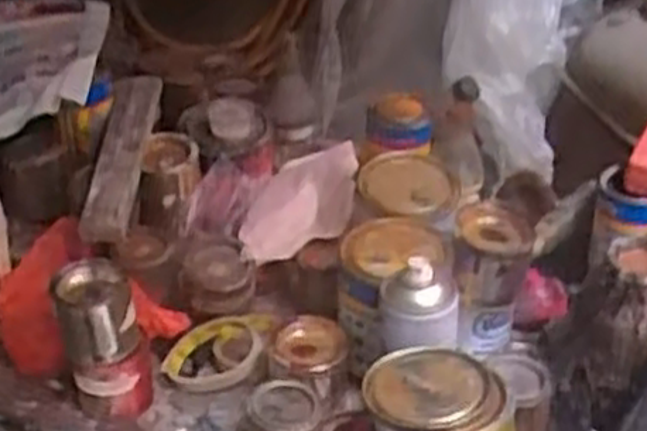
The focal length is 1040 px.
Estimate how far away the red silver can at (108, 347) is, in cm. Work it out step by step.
Edge pixels: (85, 258), (125, 417)
Actual span ≈ 15.3 cm
Apparent span = √((125 − 85)² + (417 − 258)²) = 164 px
Distance = focal length × actual span ÷ apparent span = 1040 × 15.3 ÷ 164 = 97.0 cm
